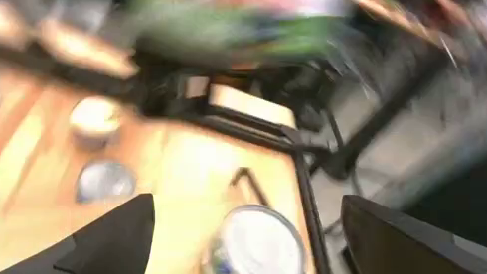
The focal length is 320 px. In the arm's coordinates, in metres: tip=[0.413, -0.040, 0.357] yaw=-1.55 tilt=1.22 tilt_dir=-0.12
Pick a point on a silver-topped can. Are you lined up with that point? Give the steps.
Silver-topped can: at (250, 255)
Spot straight below the gripper: below the picture
Gap right in the picture ≈ 0.075 m
Gap up in the picture ≈ 0.074 m
Picture right, in the arm's axes = (cos(yaw), sin(yaw)) = (cos(-1.55), sin(-1.55)) = (0.021, -1.000)
Picture up, in the arm's axes = (-sin(yaw), cos(yaw)) = (1.000, 0.021)
Move = gap right · picture right + gap up · picture up = 0.075 · (0.021, -1.000) + 0.074 · (1.000, 0.021) = (0.076, -0.073) m
Target = tip + move = (0.413, -0.040) + (0.076, -0.073) = (0.489, -0.113) m
Length of the move = √(0.076² + (-0.073)²) = 0.105 m
Lined up (within 0.02 m)? 0.105 ≥ 0.02, so no
